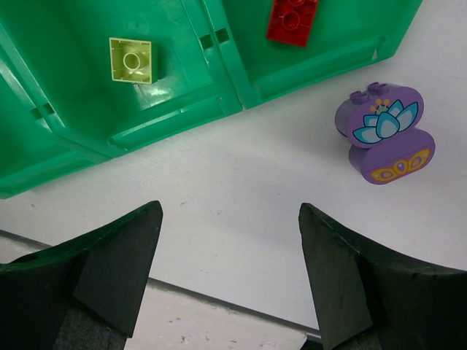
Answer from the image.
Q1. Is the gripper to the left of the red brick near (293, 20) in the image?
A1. Yep

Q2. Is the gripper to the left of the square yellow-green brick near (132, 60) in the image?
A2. Nope

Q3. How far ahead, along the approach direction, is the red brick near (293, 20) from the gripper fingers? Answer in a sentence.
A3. The approach depth from the fingertips to the red brick near (293, 20) is about 14.1 centimetres.

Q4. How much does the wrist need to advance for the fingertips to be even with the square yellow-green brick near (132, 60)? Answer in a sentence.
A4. Measured along the approach axis, the fingertips are short of the square yellow-green brick near (132, 60) by 13.1 centimetres.

